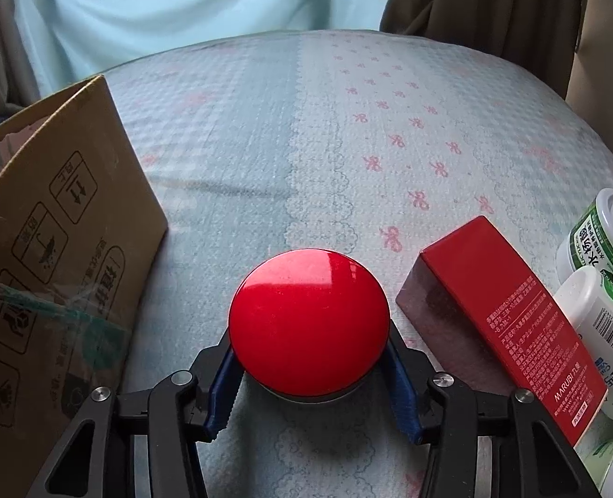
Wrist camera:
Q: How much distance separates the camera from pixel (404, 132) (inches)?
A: 8.1 in
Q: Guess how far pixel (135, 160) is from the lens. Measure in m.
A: 0.120 m
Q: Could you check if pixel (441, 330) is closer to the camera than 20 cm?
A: yes
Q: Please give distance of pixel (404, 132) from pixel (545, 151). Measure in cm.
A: 15.6 cm
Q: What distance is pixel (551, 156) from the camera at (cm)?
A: 19.4 cm
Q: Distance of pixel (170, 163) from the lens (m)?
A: 0.195 m
